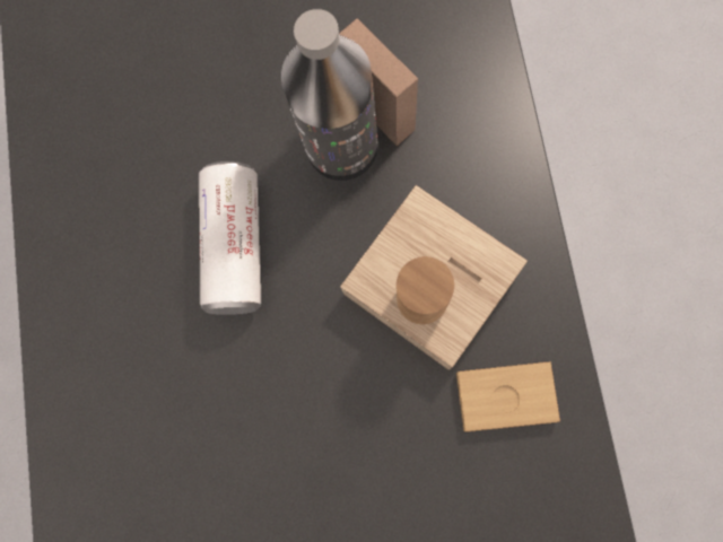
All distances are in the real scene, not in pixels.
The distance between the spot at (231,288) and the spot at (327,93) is 7.7 inches.
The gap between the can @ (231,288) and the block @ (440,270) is 2.9 inches.
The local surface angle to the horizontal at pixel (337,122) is 90 degrees.
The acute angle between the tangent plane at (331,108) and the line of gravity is 27 degrees.
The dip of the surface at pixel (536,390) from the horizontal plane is 0 degrees.
